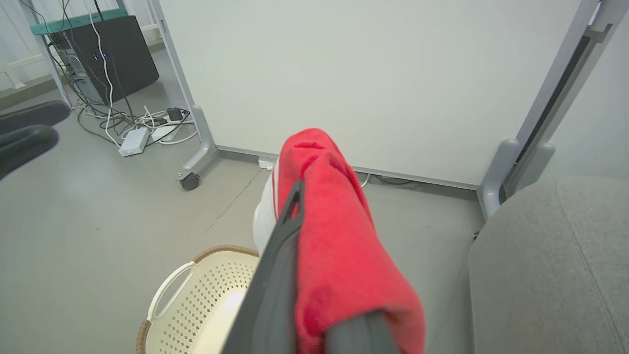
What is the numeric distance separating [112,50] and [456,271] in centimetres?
218.0

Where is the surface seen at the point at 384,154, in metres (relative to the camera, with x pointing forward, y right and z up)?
(0.727, 0.217, 0.065)

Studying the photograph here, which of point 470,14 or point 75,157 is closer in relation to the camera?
point 470,14

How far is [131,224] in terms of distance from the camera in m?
0.759

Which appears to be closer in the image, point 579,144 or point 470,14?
point 470,14

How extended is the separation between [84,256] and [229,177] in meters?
0.483

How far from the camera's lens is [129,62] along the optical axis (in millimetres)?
1646

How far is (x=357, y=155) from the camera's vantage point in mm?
764

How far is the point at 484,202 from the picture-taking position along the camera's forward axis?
66.5cm

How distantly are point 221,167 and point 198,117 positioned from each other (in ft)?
0.685

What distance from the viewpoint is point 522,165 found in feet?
2.017

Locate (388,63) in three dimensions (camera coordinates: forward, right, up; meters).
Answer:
(0.567, 0.181, 0.268)

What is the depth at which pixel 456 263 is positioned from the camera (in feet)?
1.976

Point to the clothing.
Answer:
[339, 231]

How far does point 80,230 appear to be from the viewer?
0.750 metres

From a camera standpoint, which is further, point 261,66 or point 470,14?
point 261,66

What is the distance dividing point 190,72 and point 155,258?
57.8 cm

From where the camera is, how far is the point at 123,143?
1.099 m
